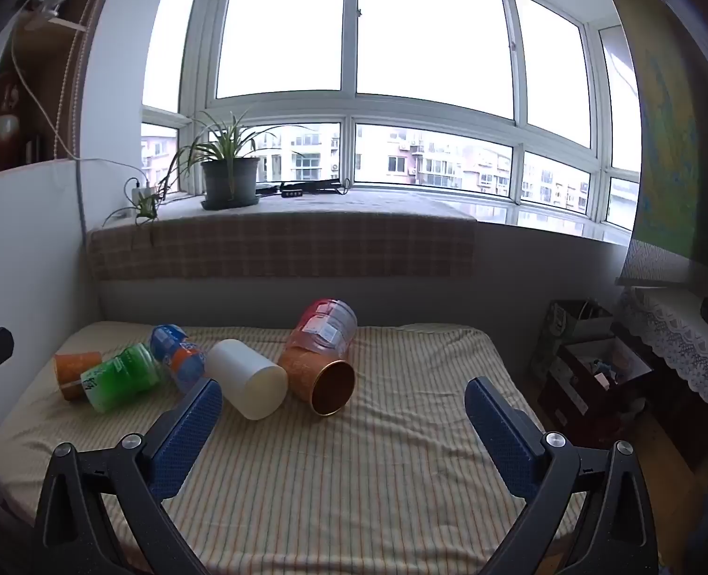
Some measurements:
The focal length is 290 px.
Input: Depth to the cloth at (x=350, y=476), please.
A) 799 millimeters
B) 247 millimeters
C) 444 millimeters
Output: B
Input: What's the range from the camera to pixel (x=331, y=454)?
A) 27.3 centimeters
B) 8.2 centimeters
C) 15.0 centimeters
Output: A
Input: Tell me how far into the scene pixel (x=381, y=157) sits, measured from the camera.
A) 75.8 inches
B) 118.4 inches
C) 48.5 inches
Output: C
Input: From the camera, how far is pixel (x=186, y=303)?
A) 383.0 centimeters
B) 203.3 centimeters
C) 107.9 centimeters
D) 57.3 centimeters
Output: D
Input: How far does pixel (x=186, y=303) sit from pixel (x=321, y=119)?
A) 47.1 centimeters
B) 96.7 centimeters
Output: B
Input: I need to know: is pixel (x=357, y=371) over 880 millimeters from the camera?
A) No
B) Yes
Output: A
